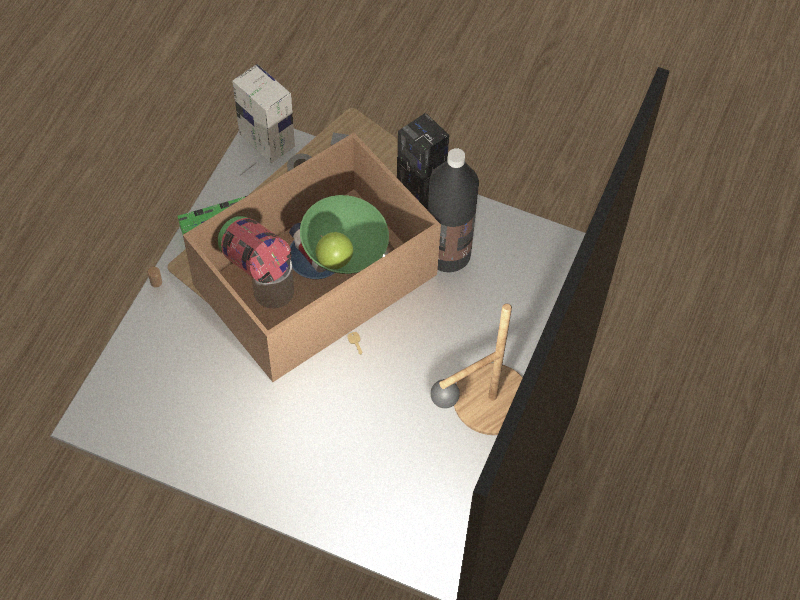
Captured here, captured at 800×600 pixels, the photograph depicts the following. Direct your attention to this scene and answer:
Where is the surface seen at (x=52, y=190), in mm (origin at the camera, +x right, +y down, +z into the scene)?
(-895, -282, 3624)

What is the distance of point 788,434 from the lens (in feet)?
10.838

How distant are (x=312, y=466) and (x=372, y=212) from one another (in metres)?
0.487

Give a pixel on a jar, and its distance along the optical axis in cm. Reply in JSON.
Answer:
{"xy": [254, 249], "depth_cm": 245.3}

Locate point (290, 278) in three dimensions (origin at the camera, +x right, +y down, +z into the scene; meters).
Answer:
(-0.200, -0.039, 2.576)

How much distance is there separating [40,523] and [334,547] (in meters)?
1.040

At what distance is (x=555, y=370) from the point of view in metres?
2.267

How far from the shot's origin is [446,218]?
2.522 meters

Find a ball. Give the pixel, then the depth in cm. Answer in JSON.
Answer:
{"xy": [444, 395], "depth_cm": 232.3}

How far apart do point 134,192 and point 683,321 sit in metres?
1.429

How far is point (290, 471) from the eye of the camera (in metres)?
2.459

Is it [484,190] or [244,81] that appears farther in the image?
[484,190]

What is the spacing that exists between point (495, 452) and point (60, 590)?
150.3cm

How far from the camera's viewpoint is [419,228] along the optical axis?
2.595 meters

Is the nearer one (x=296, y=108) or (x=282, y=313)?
(x=282, y=313)

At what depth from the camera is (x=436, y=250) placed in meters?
2.590

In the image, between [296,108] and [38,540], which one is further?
[296,108]

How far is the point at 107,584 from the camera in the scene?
10.131 feet

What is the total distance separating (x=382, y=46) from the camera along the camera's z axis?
3.891 metres
